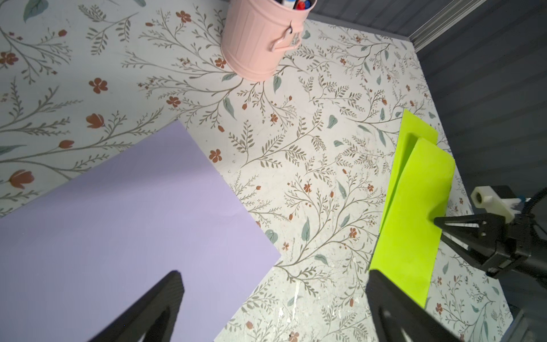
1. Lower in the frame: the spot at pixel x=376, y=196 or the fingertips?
In the frame, the fingertips appear lower than the spot at pixel x=376, y=196.
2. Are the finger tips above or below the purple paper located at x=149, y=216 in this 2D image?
In the 2D image, the finger tips are below the purple paper located at x=149, y=216.
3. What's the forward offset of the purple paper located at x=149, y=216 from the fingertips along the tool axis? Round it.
The purple paper located at x=149, y=216: 10 cm.
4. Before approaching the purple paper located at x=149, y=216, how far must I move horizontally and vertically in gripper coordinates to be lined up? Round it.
Shift 13 cm left and 5 cm down.
